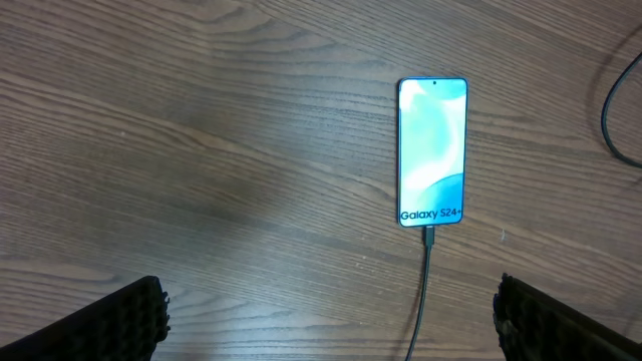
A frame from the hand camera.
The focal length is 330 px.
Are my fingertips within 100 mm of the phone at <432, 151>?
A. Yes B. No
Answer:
B
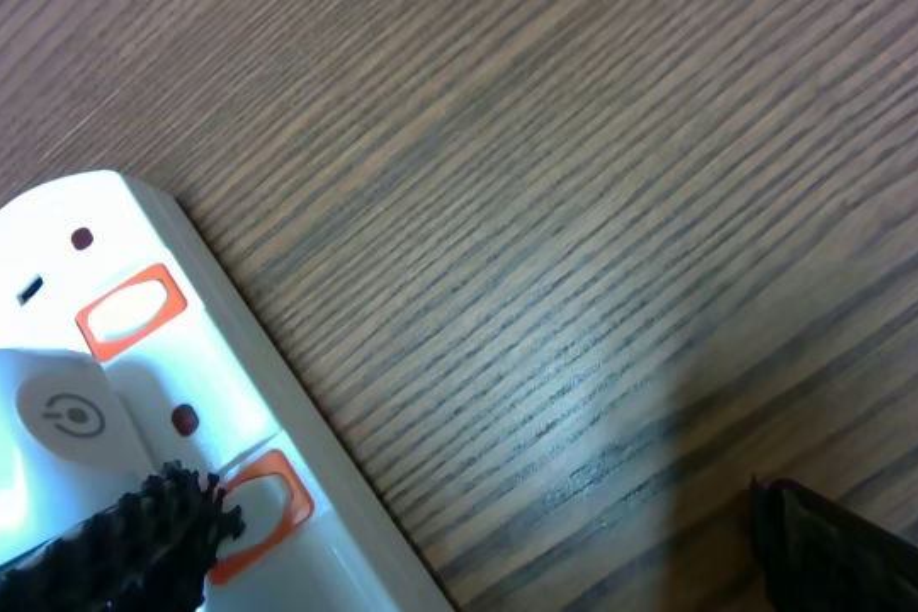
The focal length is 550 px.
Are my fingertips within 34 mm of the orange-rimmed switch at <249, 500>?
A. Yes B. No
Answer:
B
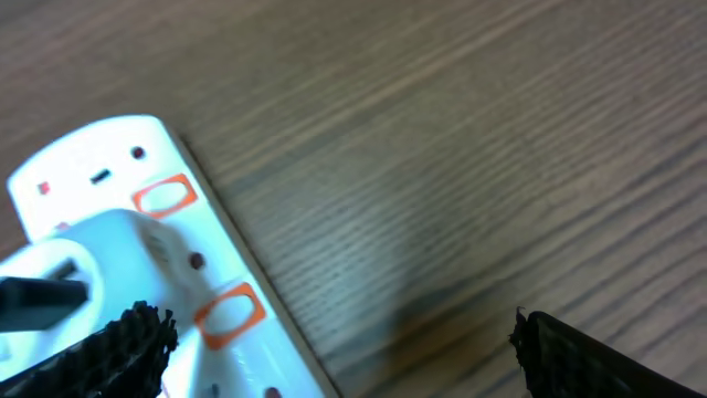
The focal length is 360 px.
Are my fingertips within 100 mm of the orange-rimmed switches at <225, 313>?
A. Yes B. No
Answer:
A
